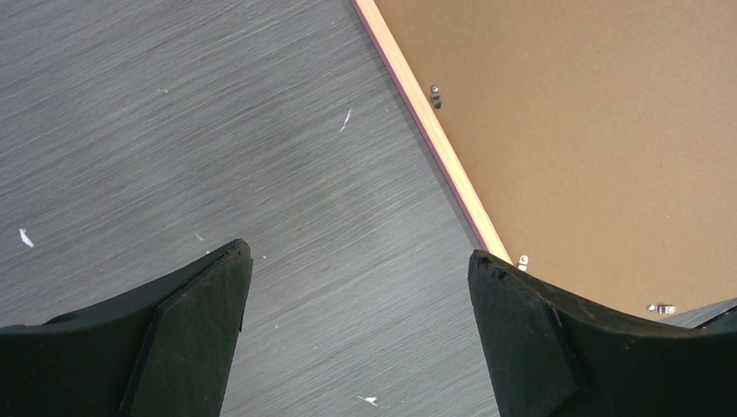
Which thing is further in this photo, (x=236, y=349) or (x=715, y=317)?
(x=715, y=317)

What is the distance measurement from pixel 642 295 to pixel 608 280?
0.144 feet

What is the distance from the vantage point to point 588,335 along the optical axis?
0.223ft

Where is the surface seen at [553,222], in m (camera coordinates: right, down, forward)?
(0.197, 0.015, 0.399)

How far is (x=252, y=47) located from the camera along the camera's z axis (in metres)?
0.365

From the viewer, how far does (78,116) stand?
0.356m

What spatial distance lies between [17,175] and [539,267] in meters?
0.528

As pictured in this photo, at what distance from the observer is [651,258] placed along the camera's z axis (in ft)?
1.339

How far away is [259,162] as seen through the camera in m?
0.372

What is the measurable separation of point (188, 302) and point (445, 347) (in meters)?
0.352

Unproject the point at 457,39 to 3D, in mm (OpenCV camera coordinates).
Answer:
(90, -171, 377)

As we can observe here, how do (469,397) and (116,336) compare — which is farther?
(469,397)

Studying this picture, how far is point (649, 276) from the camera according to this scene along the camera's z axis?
0.409 meters

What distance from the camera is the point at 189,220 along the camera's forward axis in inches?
14.59

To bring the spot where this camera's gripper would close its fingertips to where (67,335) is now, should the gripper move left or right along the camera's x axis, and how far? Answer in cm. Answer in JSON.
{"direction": "left", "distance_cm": 4.4}

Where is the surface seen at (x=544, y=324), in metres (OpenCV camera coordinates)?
(0.040, 0.026, 0.084)

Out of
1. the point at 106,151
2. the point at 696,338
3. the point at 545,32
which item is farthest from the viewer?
the point at 545,32

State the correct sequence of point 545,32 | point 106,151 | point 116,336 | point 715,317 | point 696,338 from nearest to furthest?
point 696,338, point 116,336, point 106,151, point 545,32, point 715,317

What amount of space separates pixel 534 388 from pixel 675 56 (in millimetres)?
470

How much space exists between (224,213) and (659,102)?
472 millimetres

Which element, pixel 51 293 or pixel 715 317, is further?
pixel 715 317

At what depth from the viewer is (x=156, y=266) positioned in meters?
0.371

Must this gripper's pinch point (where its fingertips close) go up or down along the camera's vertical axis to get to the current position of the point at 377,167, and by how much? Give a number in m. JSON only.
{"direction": "up", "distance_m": 0.061}

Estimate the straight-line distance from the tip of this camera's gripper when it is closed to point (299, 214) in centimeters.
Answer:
23.9

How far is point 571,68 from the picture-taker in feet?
1.280

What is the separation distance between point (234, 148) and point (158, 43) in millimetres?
121

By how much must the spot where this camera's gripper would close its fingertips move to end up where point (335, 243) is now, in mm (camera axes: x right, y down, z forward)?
(-30, 17, 235)
